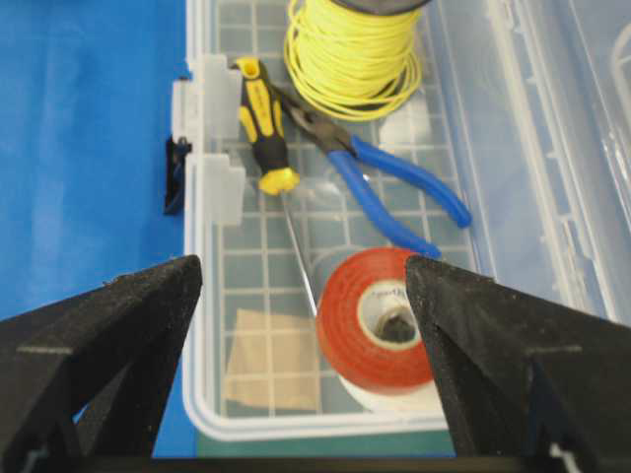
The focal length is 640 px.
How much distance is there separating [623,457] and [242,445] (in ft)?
0.90

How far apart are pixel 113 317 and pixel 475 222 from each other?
316 millimetres

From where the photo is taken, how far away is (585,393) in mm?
79

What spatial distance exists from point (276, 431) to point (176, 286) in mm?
138

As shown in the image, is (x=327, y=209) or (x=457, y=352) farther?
(x=327, y=209)

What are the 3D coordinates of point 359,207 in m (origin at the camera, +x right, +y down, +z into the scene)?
(0.030, -0.024, 0.395)

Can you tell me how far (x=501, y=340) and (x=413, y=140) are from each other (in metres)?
0.34

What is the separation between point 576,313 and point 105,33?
1.323ft

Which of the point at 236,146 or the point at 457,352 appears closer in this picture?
the point at 457,352

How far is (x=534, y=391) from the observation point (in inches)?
3.67

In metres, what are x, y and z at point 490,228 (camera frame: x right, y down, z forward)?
(0.105, -0.010, 0.377)

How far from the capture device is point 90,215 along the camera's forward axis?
374 millimetres

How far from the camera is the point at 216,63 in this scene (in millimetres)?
337

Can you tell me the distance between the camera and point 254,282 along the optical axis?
0.37 meters

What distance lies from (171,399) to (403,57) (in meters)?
0.24

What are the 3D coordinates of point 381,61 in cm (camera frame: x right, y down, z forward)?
(4.2, -11.2, 38.9)

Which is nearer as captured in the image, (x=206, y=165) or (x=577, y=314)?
(x=577, y=314)

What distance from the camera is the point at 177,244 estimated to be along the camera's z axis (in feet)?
1.22

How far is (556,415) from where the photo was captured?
0.282 ft

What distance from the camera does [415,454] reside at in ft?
1.11

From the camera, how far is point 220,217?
0.37 m
